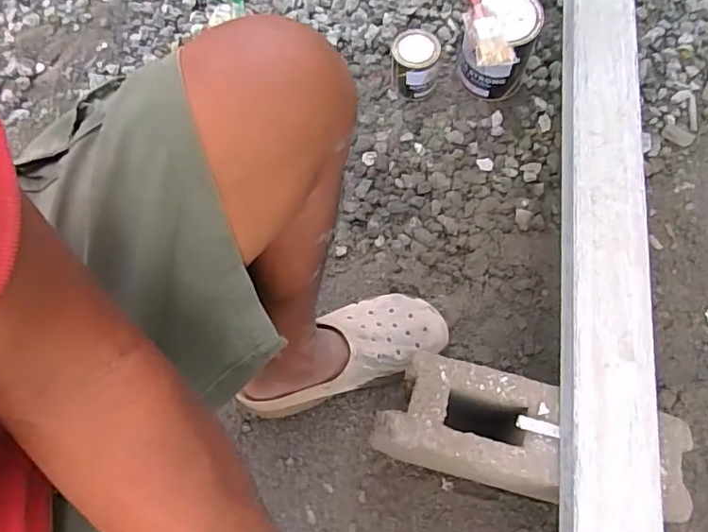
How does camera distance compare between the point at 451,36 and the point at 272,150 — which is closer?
the point at 272,150

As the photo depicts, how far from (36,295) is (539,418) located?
1.490 ft

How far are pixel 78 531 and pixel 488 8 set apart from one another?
2.560 feet

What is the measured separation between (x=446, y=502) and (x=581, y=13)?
24.64 inches

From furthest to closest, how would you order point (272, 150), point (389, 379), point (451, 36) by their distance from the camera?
point (451, 36)
point (389, 379)
point (272, 150)

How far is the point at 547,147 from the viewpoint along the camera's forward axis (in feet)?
2.856

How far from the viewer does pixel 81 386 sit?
264 millimetres

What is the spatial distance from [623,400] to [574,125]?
1.003 feet

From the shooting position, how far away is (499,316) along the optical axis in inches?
31.10

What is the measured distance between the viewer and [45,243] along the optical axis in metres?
0.254

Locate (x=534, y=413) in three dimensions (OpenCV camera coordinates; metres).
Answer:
(0.179, 0.145, 0.547)

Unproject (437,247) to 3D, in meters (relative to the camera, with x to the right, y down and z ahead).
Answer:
(0.125, -0.028, 0.831)

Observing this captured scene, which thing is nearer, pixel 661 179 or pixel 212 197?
pixel 212 197

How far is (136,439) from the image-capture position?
0.274m

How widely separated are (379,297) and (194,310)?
1.280ft

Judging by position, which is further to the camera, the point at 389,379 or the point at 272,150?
the point at 389,379

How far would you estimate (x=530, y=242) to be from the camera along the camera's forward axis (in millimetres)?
827

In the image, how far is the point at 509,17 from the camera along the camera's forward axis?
2.607 feet

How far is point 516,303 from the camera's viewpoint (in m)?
0.795

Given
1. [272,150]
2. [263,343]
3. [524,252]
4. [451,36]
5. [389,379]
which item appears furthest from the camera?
[451,36]

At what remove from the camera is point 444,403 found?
0.554 m

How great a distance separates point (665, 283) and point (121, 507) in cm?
76.7

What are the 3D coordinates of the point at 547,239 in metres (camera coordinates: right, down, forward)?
(0.289, -0.039, 0.824)
